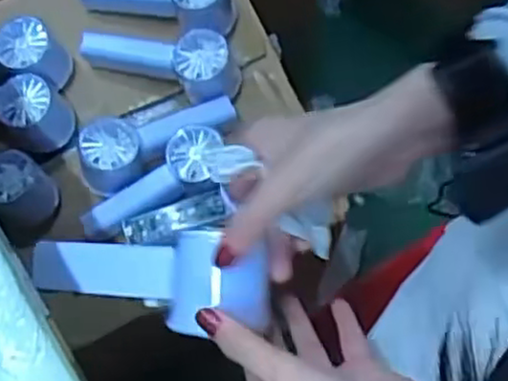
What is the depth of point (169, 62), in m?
0.656
